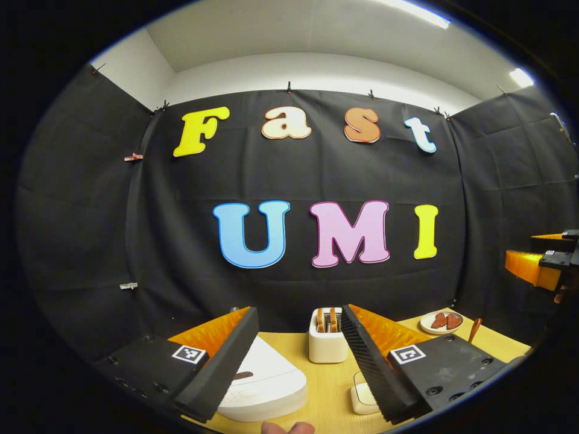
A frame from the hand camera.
[INFO] camera range to the surface at column 266, row 160: 81.5 centimeters.
[INFO] camera range to the surface at column 391, row 91: 84.7 centimeters.
[INFO] camera range to the small white toaster at column 328, row 343: 43.4 centimeters.
[INFO] camera range to the surface at column 439, row 214: 77.0 centimeters.
